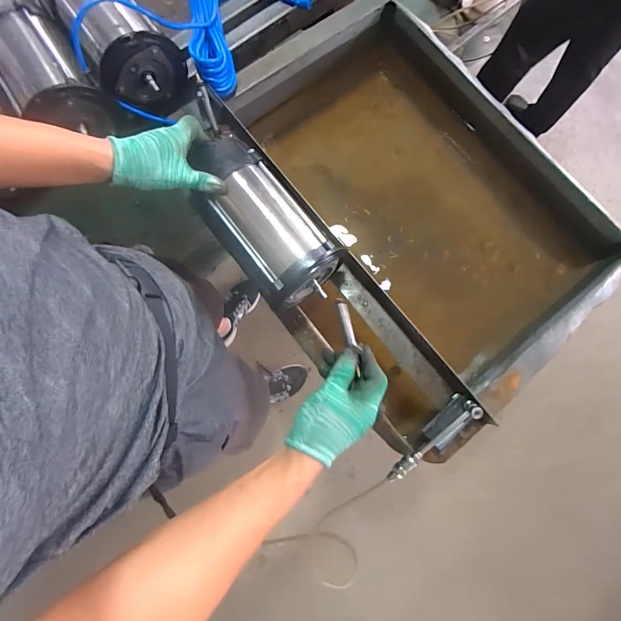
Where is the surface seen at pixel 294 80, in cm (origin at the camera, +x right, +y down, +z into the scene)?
(-3.0, -49.0, 71.0)

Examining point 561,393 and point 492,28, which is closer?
point 561,393

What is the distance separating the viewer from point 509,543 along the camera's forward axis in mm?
1252

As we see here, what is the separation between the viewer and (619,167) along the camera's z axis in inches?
50.05

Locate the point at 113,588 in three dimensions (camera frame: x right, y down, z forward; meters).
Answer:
(-0.165, 0.235, 0.336)

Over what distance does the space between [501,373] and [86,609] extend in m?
0.570

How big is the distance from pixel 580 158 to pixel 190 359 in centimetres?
170.3

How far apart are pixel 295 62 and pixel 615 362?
1.495 metres

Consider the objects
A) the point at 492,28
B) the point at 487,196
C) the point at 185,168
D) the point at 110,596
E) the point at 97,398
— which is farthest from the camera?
the point at 492,28

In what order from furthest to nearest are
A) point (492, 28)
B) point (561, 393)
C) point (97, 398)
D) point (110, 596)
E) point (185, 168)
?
1. point (492, 28)
2. point (561, 393)
3. point (185, 168)
4. point (110, 596)
5. point (97, 398)

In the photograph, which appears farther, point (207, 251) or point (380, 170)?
point (207, 251)

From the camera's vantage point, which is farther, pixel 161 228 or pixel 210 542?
pixel 161 228

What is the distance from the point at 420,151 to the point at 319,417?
0.666 m

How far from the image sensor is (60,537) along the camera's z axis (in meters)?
0.314

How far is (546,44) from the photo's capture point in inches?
37.14

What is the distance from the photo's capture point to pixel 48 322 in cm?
26.9

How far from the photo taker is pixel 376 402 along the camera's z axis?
41.8 centimetres

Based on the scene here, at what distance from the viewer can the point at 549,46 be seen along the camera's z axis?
3.088 feet

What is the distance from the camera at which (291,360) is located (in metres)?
1.319

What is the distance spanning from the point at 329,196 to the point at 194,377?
0.525 metres

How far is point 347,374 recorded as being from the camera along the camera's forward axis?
0.428 m

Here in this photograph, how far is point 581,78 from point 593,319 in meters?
0.883

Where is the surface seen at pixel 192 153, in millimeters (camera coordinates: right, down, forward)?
(-166, -229, 504)
